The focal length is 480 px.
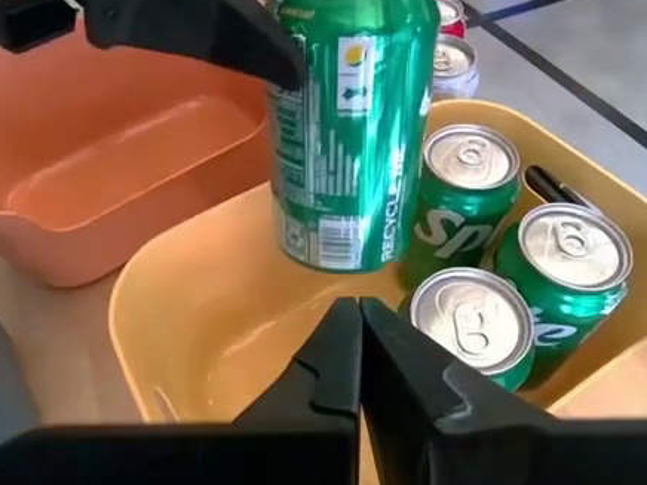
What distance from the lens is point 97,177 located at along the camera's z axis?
1.486 feet

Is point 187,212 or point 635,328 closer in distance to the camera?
point 635,328

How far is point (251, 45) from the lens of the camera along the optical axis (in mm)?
167

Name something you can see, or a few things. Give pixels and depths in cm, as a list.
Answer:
- yellow bin (196, 298): 29.8 cm

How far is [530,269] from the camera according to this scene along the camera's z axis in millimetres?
238

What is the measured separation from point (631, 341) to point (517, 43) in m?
2.161

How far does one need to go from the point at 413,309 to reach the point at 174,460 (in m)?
0.195

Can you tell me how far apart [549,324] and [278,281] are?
17.5 centimetres

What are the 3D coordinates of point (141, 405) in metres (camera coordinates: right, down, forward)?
(-0.077, 0.069, 0.202)

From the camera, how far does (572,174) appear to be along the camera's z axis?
0.294m

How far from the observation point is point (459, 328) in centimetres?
21.6

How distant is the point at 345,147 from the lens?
7.19 inches

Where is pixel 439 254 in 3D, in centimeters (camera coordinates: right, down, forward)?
(7.4, 0.8, 30.8)

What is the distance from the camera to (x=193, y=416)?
29.7 cm

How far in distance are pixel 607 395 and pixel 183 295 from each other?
284 millimetres

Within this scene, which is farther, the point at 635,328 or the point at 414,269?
the point at 414,269

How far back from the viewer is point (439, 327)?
0.217m

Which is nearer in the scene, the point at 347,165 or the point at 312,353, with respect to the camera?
the point at 312,353
